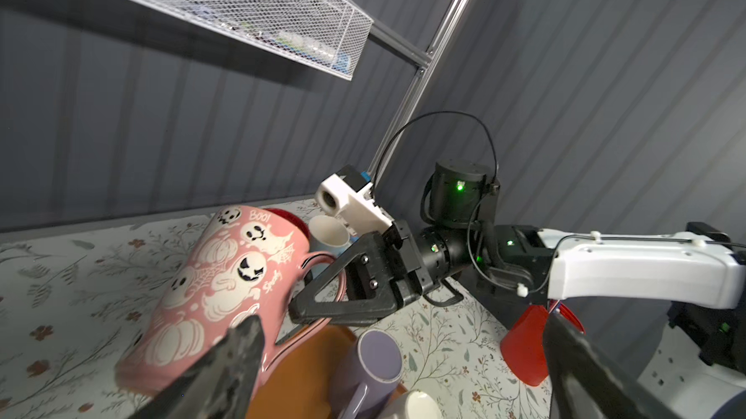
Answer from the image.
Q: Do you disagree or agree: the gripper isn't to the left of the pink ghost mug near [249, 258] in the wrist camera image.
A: agree
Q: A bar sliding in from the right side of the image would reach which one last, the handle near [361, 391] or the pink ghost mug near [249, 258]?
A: the pink ghost mug
